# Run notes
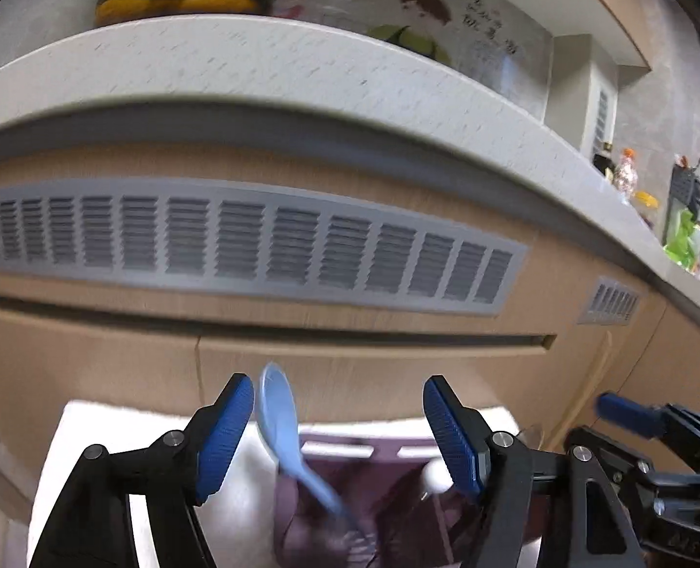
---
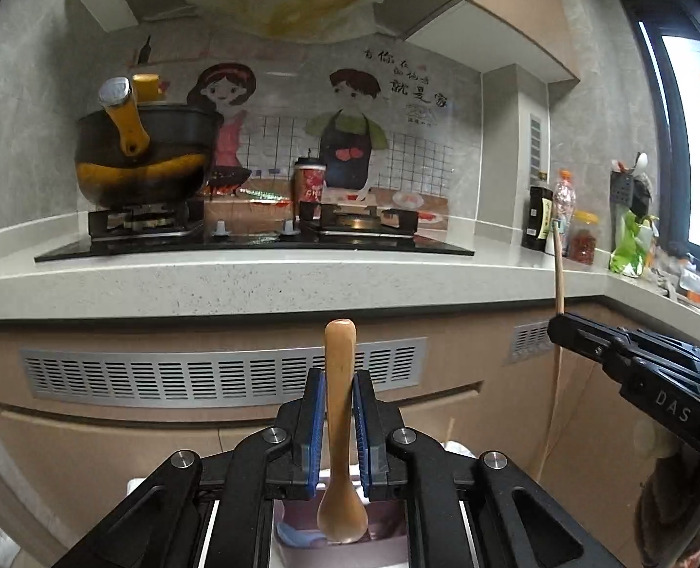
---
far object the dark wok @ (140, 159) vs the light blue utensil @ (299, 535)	dark wok
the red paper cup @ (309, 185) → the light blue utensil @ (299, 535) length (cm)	74.4
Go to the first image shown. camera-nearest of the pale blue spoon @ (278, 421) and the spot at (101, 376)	pale blue spoon @ (278, 421)
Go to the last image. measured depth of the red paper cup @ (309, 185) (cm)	75.6
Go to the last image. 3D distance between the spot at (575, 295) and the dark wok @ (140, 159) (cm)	81.2
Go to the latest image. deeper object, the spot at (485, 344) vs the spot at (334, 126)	spot at (334, 126)
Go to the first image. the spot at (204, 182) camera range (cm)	16.8
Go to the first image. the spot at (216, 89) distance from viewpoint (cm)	12.5
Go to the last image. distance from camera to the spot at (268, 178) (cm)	79.1
